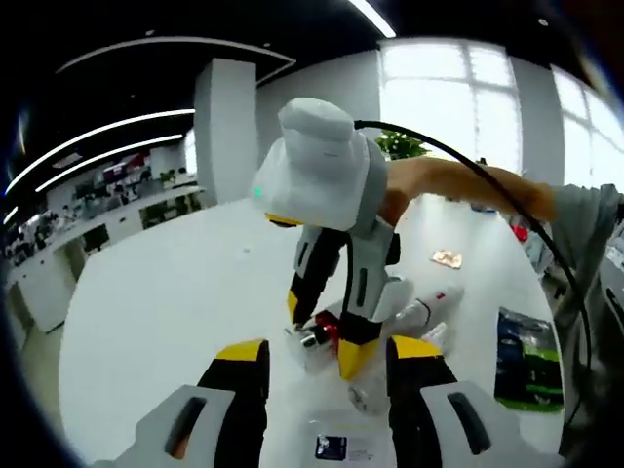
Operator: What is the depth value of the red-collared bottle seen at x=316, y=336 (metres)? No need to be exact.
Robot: 0.18 metres.
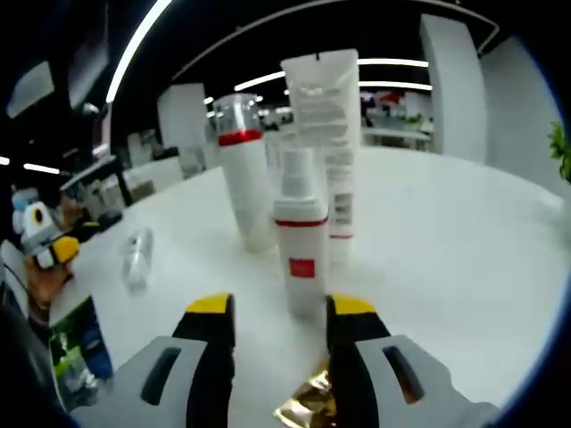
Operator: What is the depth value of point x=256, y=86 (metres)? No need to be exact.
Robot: 4.10 metres.
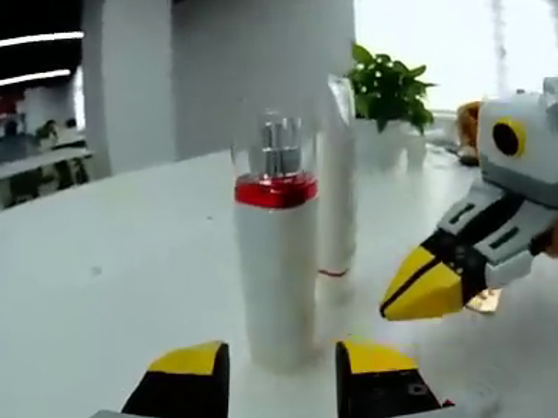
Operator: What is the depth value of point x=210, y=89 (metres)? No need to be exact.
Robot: 3.24 metres.
